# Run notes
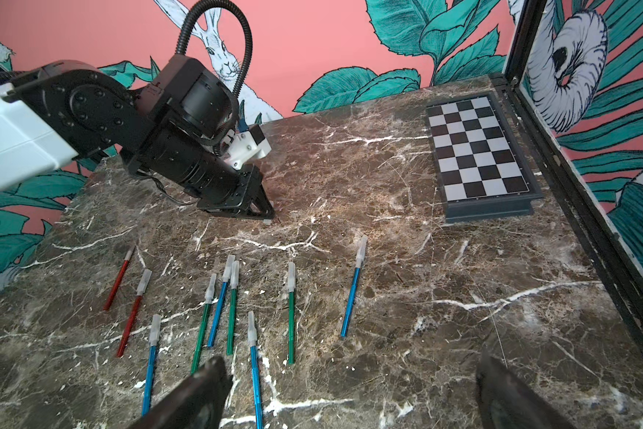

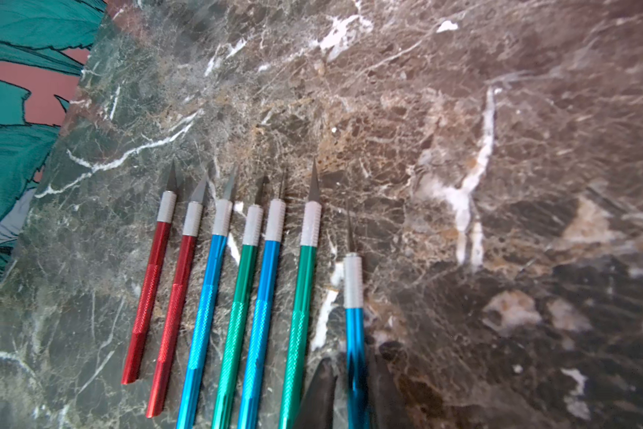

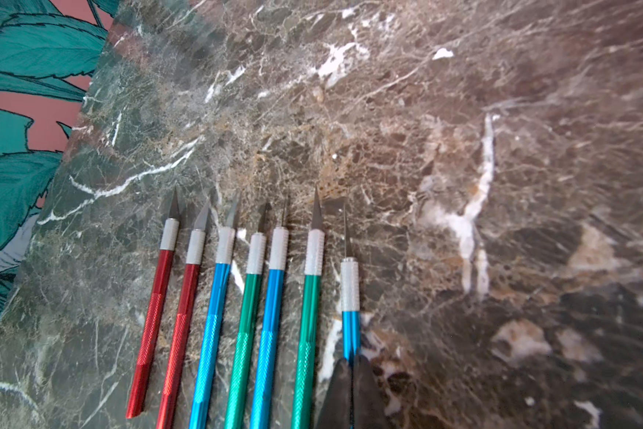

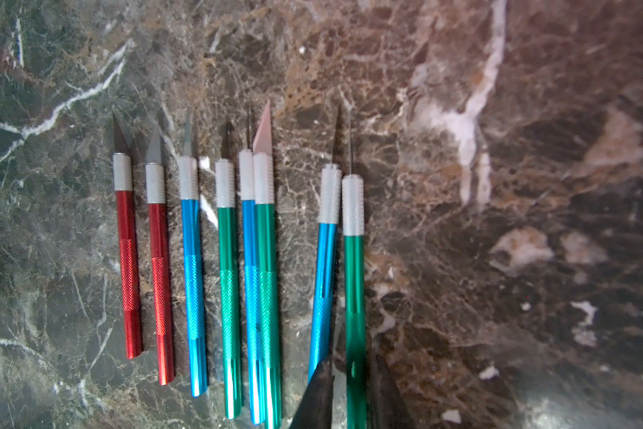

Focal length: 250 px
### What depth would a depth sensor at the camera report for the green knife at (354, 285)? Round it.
9 cm

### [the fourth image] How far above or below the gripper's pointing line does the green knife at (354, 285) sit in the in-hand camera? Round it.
up: 3 cm

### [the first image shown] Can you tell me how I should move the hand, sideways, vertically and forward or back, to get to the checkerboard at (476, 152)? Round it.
right: 21 cm, up: 1 cm, forward: 35 cm

